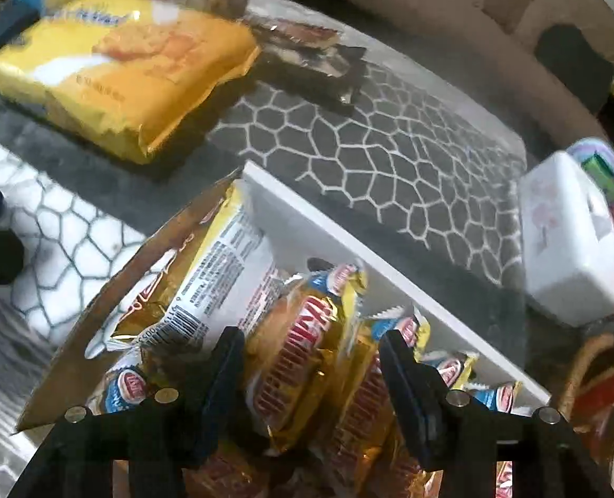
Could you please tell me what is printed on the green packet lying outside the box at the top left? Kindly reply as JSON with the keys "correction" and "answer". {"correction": "The packet at the top left is yellow, not green.", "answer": "It has a picture of orange-brown food and a white splash shape."}
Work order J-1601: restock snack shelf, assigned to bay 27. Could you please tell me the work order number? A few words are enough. Work order J-1601.
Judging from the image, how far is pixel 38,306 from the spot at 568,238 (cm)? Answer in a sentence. The Euclidean distance from pixel 38,306 to the spot at 568,238 measures 41.6 centimeters.
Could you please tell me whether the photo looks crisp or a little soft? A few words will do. A little soft and blurry.
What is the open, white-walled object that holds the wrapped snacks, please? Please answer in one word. Box
